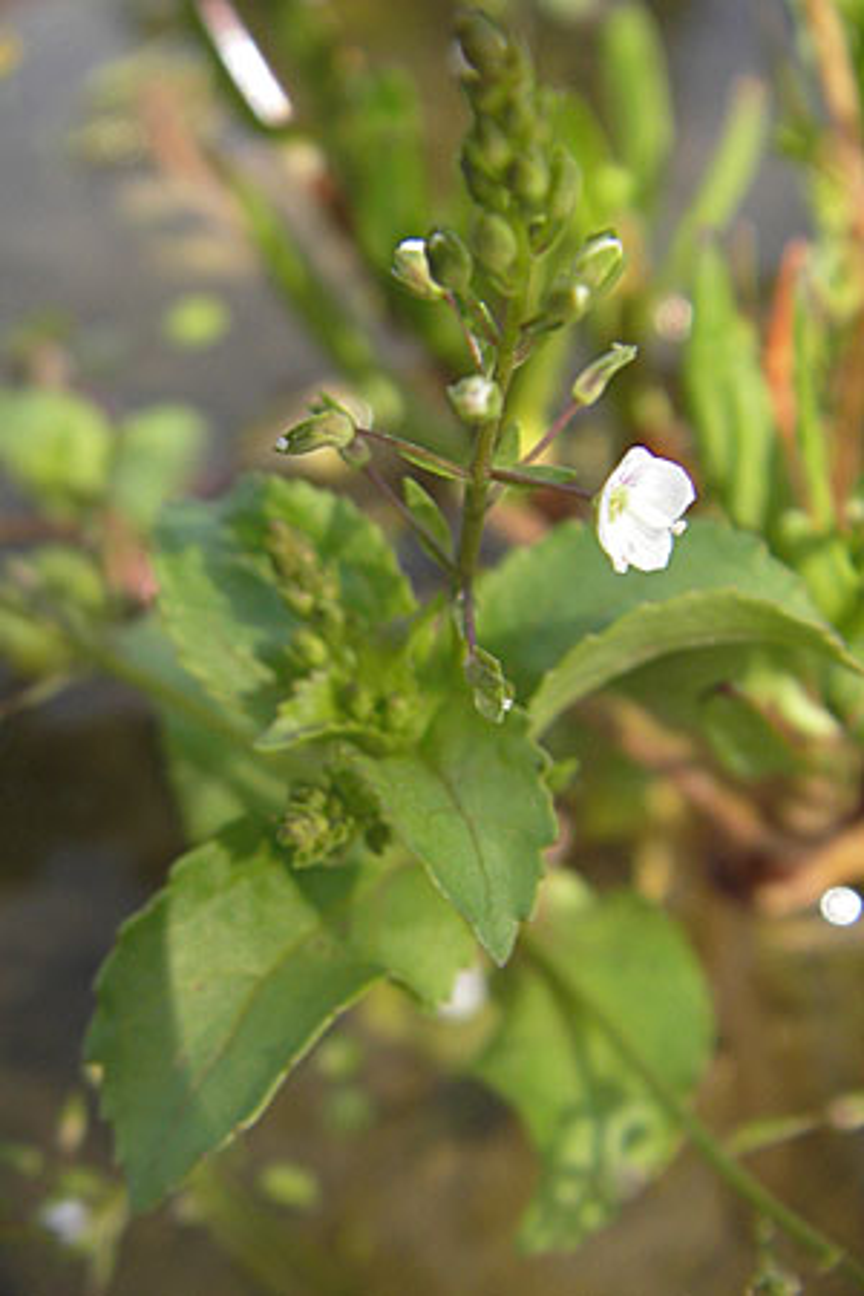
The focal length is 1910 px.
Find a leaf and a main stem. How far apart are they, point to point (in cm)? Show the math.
Leaf: at (246, 989), depth ≈ 10.0 cm
Main stem: at (485, 459), depth ≈ 8.6 cm
Offset in the image plane ≈ 2.9 cm
Depth offset = 10.0 − 8.6 = 1.4 cm
Straight-line distance = √(offset in the image plane² + depth offset²) = √(2.9² + 1.4²) = 3.2 cm
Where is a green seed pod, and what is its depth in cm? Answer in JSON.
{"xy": [318, 433], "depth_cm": 8.6}
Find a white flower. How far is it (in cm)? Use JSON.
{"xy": [643, 511], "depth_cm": 9.0}
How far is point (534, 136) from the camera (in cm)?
8.1
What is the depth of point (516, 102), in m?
0.080
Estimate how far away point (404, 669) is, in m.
0.104
